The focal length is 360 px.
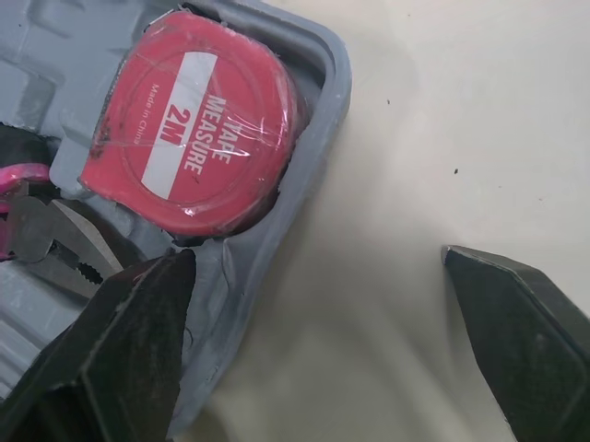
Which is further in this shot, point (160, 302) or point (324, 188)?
point (324, 188)

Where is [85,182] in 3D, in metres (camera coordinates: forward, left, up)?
(0.098, 0.057, 0.011)

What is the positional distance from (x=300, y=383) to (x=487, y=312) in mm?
55

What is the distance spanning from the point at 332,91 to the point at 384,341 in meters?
0.066

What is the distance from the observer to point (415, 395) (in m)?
0.097

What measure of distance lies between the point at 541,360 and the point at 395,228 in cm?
4.6

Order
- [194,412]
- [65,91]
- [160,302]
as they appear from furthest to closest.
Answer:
[65,91] → [194,412] → [160,302]

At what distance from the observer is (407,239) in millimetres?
99

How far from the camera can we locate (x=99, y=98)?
112 millimetres

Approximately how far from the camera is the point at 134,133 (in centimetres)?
9.3

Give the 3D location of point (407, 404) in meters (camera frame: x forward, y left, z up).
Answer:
(0.097, -0.030, -0.049)

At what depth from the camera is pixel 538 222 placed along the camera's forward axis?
0.091 meters

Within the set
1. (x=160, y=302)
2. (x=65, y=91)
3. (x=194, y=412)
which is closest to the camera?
(x=160, y=302)

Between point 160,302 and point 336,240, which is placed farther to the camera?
point 336,240

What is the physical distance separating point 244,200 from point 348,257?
3.5cm

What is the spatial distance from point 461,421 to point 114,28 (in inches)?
5.91

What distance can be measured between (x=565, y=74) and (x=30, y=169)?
154 millimetres

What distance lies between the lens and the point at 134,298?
6.5 centimetres

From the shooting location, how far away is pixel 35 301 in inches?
4.50

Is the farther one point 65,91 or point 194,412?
point 65,91

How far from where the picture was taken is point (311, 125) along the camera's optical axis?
0.085 m

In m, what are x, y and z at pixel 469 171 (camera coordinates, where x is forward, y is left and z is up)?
(0.096, -0.046, 0.014)

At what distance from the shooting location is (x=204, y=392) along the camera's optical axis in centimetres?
9.6
